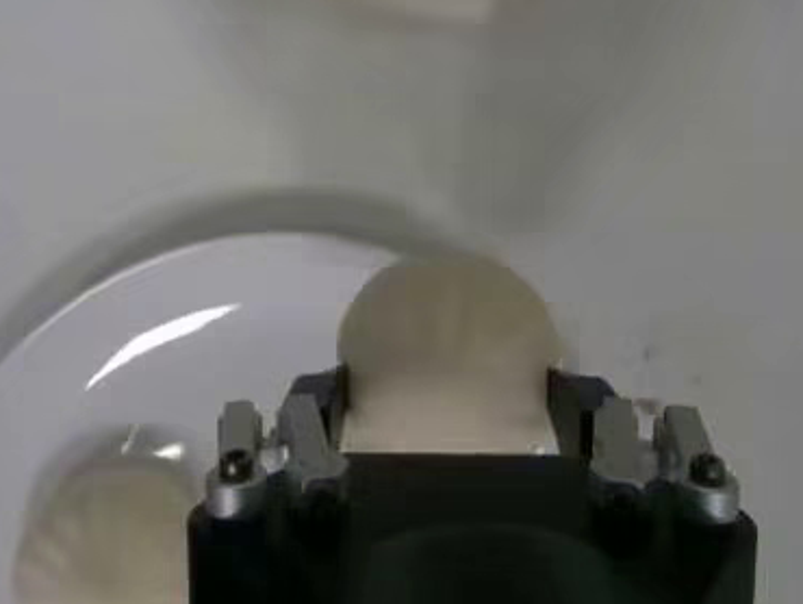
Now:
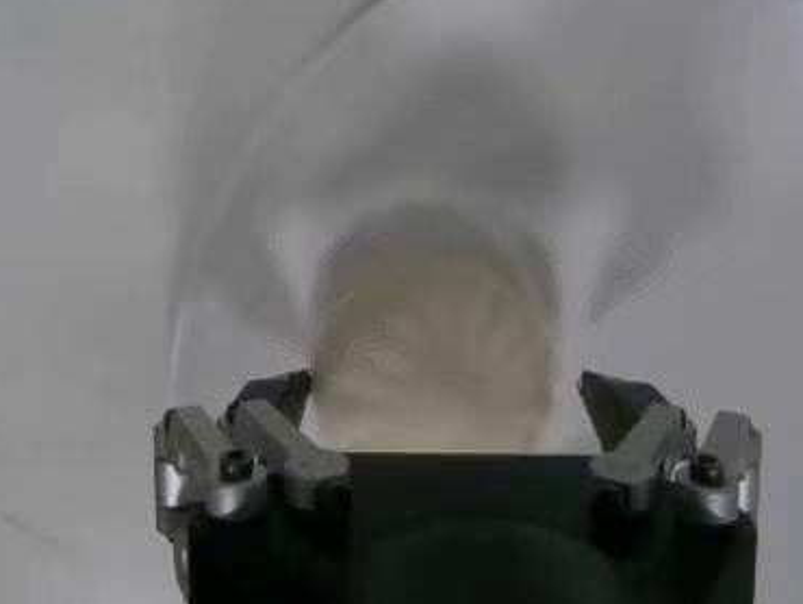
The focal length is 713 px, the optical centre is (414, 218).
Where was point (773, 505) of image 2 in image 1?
out of view
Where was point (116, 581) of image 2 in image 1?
out of view
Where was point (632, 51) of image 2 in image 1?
[264, 324]
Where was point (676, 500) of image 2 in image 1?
on the gripper
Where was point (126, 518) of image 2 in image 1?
out of view
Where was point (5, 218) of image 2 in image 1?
out of view
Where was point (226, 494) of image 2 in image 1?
on the gripper
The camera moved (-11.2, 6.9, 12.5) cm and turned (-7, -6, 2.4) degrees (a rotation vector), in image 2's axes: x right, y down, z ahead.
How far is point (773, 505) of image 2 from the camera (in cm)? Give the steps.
Same point in image 1: out of view, so can't triangulate
Estimated depth ≈ 26.2 cm
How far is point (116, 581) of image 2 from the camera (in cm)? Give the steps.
Same point in image 1: out of view, so can't triangulate
Estimated depth ≈ 24.7 cm
